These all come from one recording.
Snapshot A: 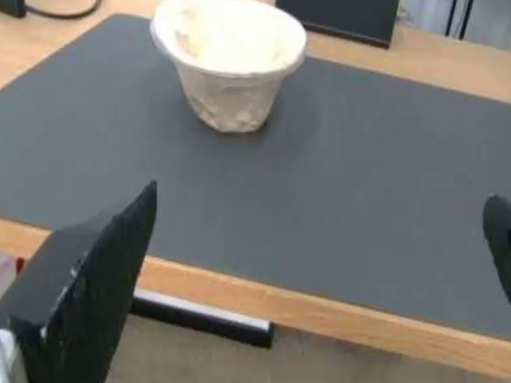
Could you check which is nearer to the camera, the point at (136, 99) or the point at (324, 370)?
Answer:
The point at (136, 99).
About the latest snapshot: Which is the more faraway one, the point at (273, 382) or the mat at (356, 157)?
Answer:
The point at (273, 382).
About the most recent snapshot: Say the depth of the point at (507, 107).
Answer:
59.5 centimeters.
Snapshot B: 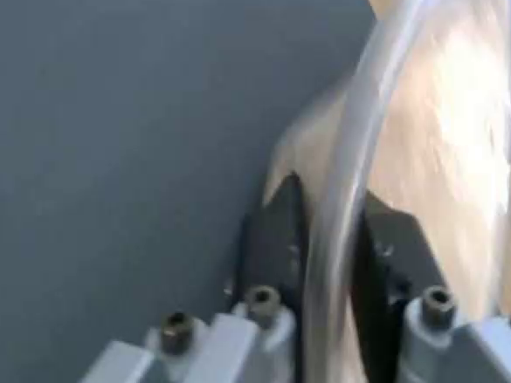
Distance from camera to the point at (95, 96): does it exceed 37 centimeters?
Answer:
No.
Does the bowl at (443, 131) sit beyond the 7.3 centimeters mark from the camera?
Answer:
Yes.
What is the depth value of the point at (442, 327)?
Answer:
8.5 centimeters.
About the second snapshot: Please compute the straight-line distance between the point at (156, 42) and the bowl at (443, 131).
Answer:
12.4 centimeters.
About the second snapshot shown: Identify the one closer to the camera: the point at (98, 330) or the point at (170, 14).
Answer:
The point at (98, 330).
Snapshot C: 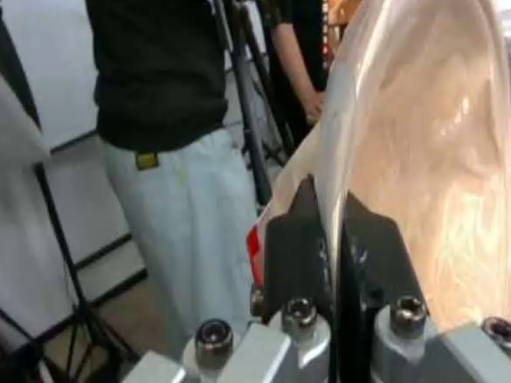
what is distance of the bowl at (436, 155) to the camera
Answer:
18.9 centimeters.
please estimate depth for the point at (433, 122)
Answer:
18.5 centimeters.
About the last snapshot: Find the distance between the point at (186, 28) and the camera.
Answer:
93.1 centimeters.
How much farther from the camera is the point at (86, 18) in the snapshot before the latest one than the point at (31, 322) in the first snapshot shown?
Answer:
8.2 centimeters.
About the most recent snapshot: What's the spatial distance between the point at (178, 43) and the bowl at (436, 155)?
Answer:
80.9 centimeters.
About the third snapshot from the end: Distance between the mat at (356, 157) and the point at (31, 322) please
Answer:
40.4 centimeters.
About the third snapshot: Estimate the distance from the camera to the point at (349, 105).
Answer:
12.6 centimeters.
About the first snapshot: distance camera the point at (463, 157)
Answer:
47.6 centimeters.
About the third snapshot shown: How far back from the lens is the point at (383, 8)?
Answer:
13.2 centimeters.
